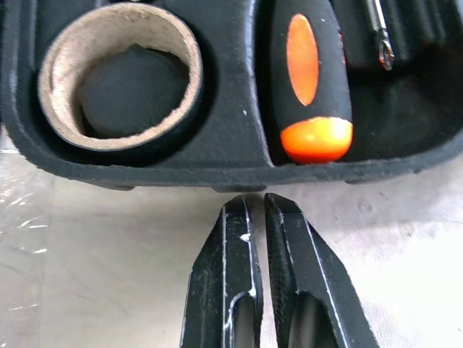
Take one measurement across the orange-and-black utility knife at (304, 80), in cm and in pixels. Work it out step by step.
Actual size ~ 2.3 cm
Edges: (272, 83), (346, 78)
Size in pixels = sqrt((346 - 272)**2 + (83 - 78)**2) = 74 px
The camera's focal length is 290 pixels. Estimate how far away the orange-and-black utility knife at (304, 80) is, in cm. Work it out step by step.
Depth = focal length * actual size / size in pixels = 290 * 2.3 / 74 = 9.0 cm
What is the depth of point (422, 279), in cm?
9.3
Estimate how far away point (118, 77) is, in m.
0.097
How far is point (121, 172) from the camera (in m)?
0.082
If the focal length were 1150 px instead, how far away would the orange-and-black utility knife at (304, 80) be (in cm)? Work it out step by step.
Depth = focal length * actual size / size in pixels = 1150 * 2.3 / 74 = 35.7 cm
